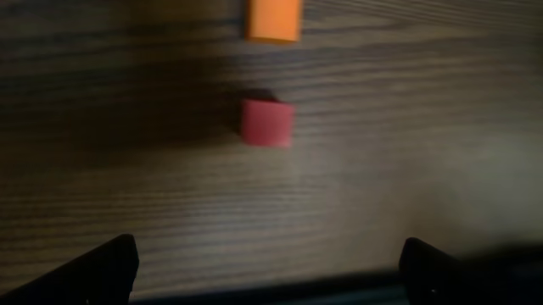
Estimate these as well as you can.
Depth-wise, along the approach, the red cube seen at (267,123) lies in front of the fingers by 80 millimetres.
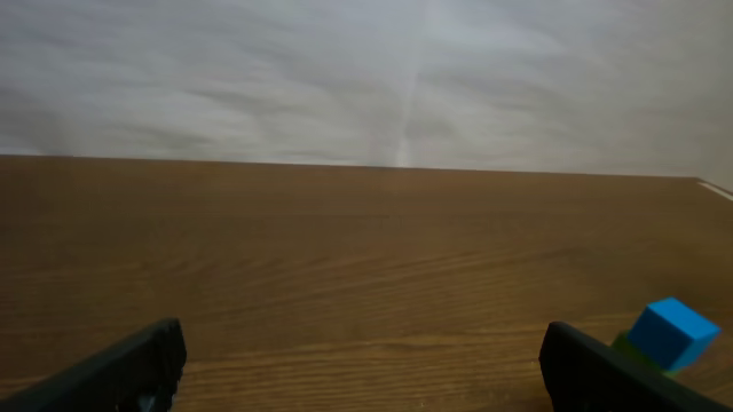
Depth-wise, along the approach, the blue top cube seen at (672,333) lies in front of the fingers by 112 millimetres.
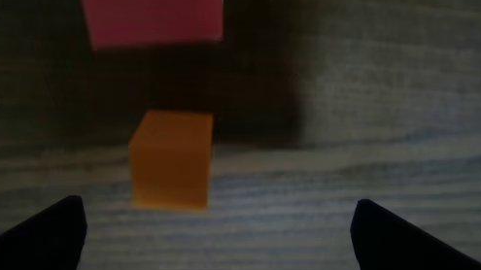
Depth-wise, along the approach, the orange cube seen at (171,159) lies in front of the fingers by 10 millimetres.
